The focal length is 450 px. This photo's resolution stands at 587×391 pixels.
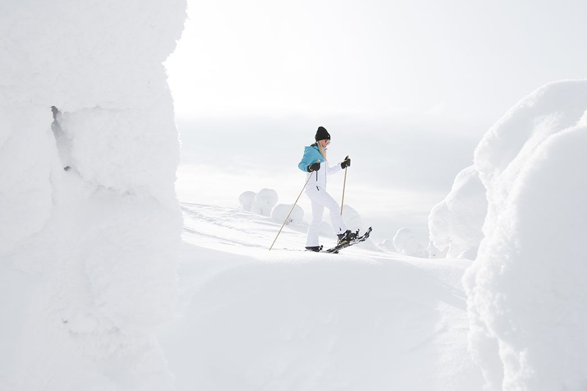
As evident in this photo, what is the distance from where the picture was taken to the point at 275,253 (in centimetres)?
558

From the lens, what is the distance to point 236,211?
16.3m

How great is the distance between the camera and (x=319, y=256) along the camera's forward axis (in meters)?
4.91

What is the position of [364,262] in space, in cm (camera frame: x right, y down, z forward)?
(76, 73, 477)

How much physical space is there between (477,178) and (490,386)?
10382mm

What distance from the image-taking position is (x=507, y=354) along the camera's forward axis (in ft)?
6.73

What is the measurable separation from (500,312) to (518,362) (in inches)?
9.4

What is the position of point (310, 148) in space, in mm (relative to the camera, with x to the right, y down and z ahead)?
(293, -818, 7856)

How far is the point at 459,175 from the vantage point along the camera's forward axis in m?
12.9

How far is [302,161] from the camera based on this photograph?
7.88 metres

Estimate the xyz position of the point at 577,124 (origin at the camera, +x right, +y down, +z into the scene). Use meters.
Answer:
(1.40, -0.35, 2.07)

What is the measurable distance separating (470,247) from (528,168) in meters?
10.7

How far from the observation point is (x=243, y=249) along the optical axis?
701 cm

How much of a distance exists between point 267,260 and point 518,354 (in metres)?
3.13

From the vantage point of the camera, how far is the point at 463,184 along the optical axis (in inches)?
489

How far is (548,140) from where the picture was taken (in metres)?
2.05
